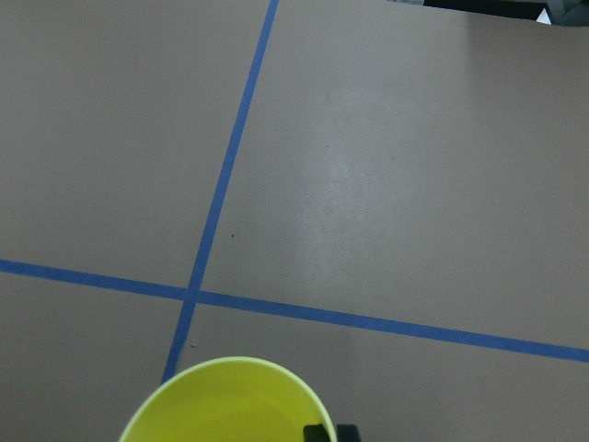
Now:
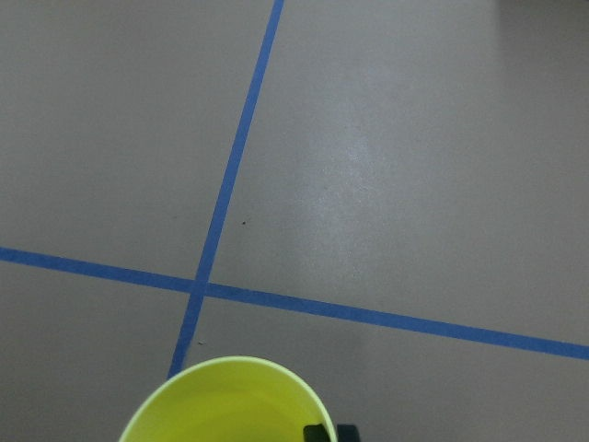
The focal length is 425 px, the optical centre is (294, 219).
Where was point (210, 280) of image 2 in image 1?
[202, 288]
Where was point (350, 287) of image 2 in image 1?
[330, 293]
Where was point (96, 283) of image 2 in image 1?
[96, 292]
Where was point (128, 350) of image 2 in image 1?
[126, 353]
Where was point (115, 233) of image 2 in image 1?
[114, 246]
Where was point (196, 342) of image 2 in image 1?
[189, 345]
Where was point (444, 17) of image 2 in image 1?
[419, 43]
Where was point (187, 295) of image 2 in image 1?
[180, 302]
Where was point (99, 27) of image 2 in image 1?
[99, 55]
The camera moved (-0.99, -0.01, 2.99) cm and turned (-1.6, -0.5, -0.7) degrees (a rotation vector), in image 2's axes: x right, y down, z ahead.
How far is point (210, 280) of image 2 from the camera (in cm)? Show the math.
Match in image 1: (202, 288)
Lens distortion: small
Without the rotation = (202, 288) rotated by (1.6, 0.5, 0.7) degrees = (205, 275)
Disparity in x = 205 - 210 = -5 px, too small to triangulate
Depth by eye ~ 31.3 cm
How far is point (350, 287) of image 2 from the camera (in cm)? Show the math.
Match in image 1: (330, 293)
Lens distortion: small
Without the rotation = (330, 293) rotated by (1.6, 0.5, 0.7) degrees = (333, 281)
Disparity in x = 333 - 350 = -17 px
Pixels from centre = 333 - 294 = 39 px
Depth = (focal length * move right - pixels from centre * move ahead) / disparity = (425 * (-0.99) - 39 * 2.99) / (-17) = (-420.75 - 116.61) / (-17) = -537.36 / (-17) = 31.6 cm
